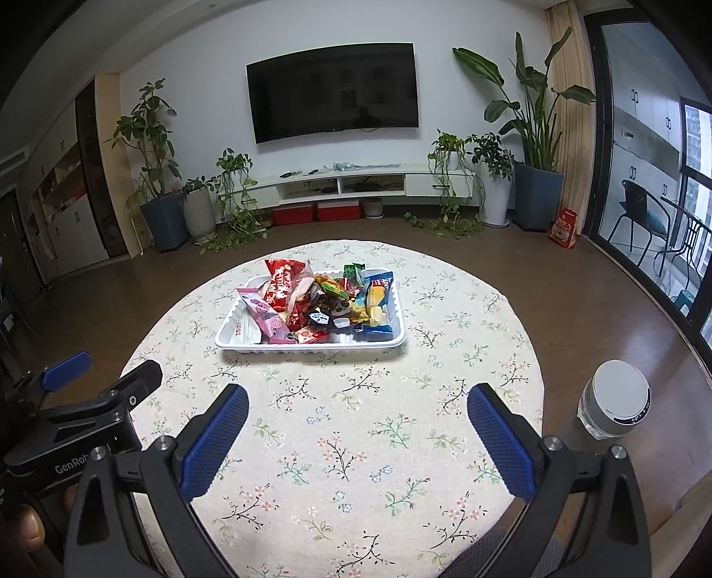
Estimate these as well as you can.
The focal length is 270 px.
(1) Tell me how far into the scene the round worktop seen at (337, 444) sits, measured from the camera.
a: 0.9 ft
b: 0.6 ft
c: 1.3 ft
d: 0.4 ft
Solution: a
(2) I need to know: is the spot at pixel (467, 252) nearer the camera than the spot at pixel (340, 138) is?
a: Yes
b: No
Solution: a
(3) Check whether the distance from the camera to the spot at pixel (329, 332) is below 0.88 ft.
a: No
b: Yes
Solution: a
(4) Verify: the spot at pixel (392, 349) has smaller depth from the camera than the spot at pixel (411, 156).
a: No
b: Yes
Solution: b
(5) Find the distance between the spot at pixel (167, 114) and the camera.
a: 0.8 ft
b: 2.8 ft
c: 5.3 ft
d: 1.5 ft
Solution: c
